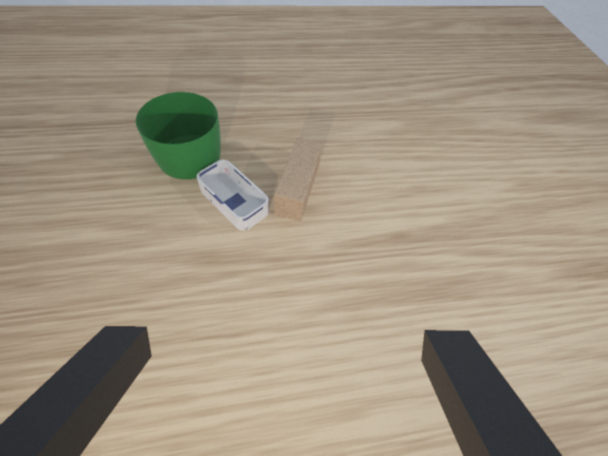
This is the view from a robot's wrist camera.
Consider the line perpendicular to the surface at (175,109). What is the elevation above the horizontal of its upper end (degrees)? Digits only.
4
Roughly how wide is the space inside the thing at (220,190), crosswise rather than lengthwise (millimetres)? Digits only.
43
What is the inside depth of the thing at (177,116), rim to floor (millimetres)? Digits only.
66
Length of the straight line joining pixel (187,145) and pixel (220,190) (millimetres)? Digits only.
71
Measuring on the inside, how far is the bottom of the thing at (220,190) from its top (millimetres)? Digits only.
23
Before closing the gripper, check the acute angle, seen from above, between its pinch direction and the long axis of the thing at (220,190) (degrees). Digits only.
44
